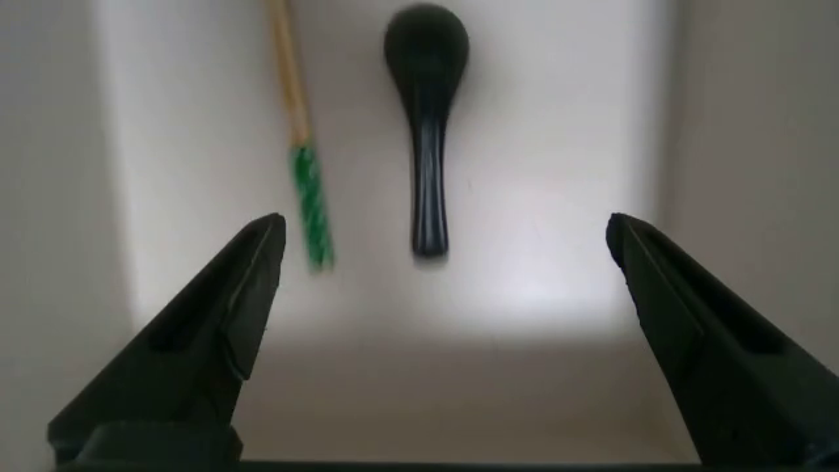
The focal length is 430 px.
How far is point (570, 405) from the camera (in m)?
0.29
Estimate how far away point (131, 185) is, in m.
0.24
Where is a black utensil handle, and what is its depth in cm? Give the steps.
Location: (429, 241)
Edge pixels: (429, 100), (429, 257)
Apparent span = 257 - 100 = 157 px
Physical span ~ 8.8 cm
Distance from the camera = focal length * physical span / apparent span = 430 * 8.8 / 157 = 24.1 cm
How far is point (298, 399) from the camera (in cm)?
28.1
